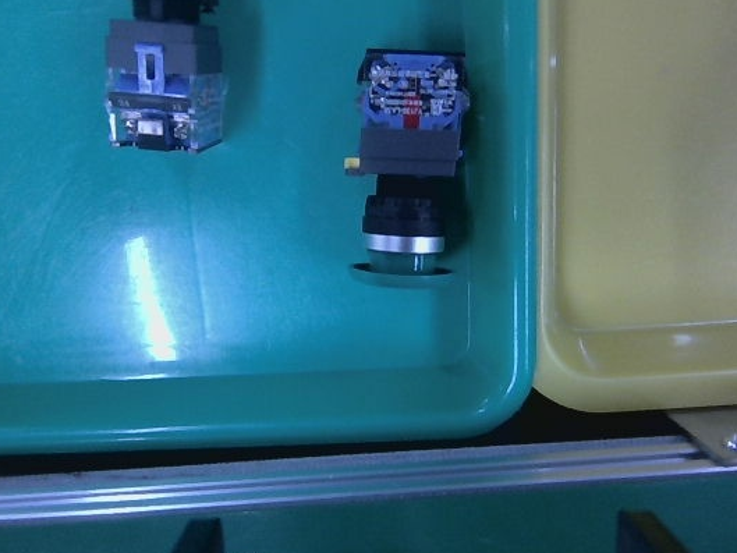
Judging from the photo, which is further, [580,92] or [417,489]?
[580,92]

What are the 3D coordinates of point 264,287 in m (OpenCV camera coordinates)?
(-0.041, 0.004, 0.255)

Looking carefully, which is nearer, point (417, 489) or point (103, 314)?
point (417, 489)

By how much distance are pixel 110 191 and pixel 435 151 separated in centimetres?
12.5

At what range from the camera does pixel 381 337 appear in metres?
0.26

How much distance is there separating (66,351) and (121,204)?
2.58 inches

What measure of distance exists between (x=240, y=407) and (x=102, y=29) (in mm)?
147

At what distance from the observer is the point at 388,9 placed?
23.4 centimetres

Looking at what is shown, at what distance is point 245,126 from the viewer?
24.2 cm

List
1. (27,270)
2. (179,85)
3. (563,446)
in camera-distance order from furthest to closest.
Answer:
(27,270) > (563,446) > (179,85)

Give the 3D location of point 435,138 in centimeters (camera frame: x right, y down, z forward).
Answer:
(2.2, -4.4, 21.0)

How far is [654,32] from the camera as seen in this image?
0.785 feet

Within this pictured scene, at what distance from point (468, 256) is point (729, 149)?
107 millimetres

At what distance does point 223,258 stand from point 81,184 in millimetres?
59

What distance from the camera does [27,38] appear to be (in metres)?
0.23

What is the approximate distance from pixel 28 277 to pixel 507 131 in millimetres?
189

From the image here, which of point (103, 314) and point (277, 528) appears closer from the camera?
point (277, 528)

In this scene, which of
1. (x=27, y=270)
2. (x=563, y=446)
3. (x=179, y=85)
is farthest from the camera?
(x=27, y=270)

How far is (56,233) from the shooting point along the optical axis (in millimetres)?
250

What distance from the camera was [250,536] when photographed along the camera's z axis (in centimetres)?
20.9

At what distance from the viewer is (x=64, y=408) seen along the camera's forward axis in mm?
254

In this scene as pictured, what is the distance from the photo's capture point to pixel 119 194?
247 millimetres

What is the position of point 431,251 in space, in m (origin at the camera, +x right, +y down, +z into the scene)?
(0.021, -0.008, 0.219)
